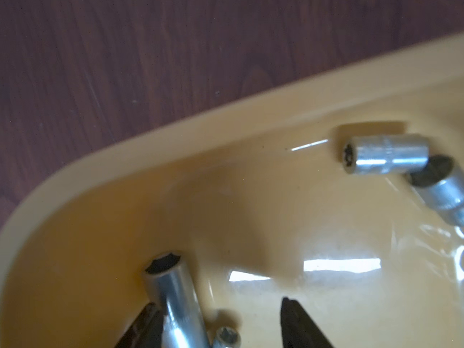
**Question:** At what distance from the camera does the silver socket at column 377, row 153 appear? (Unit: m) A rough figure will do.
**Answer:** 0.09

